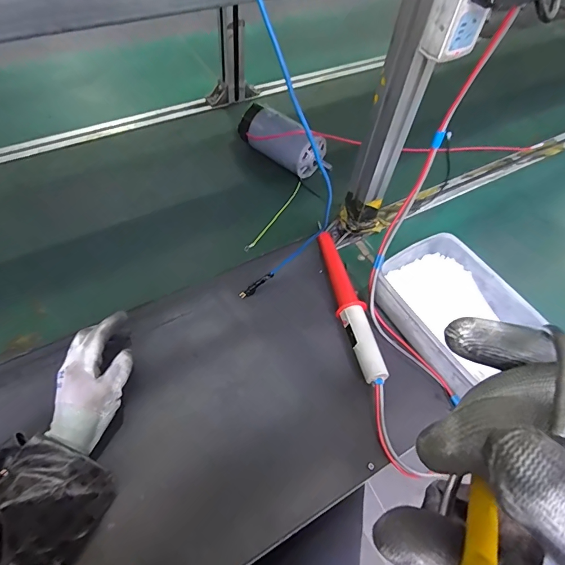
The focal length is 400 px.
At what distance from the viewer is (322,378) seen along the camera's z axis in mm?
540

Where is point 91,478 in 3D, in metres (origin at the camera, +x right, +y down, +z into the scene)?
(-0.193, 0.197, 0.401)

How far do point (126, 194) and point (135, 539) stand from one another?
514 mm

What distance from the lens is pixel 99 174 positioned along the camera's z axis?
0.720 meters

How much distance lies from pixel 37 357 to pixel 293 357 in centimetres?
33.5

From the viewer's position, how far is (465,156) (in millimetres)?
829

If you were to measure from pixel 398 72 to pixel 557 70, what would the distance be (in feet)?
3.374

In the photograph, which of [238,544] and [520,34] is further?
[520,34]

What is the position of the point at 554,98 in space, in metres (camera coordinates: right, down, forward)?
(0.705, -0.477, 1.031)

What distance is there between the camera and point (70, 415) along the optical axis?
41.8 centimetres

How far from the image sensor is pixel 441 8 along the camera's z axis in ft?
1.221

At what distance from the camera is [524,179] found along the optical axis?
2.631ft

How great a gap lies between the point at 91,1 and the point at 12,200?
1.830 feet

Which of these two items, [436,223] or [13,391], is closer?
[13,391]

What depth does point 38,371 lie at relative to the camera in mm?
506

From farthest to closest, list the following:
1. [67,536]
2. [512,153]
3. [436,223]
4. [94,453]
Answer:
[512,153], [436,223], [94,453], [67,536]

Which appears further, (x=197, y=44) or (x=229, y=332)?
(x=197, y=44)

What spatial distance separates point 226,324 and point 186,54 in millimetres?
690

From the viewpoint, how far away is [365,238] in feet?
2.212

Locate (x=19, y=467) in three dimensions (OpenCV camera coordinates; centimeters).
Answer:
(-25.5, 18.0, 38.6)

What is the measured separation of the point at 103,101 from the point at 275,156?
43.8 cm

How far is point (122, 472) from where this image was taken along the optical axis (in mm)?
446

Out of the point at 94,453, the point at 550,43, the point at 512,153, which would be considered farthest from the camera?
the point at 550,43
